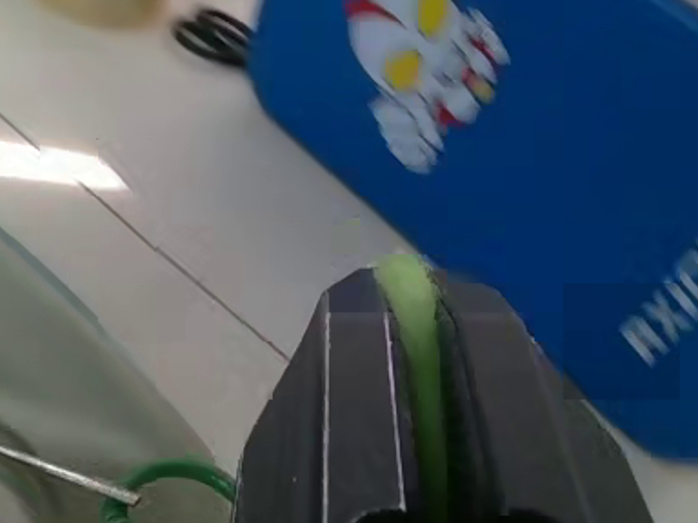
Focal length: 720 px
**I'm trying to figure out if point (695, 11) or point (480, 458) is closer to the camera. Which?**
point (480, 458)

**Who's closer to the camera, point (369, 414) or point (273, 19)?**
point (369, 414)

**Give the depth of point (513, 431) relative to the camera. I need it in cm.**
6.3 cm

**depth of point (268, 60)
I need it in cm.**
41.8 cm

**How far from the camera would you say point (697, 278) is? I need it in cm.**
32.6 cm

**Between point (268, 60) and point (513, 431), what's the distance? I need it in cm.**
38.4 cm

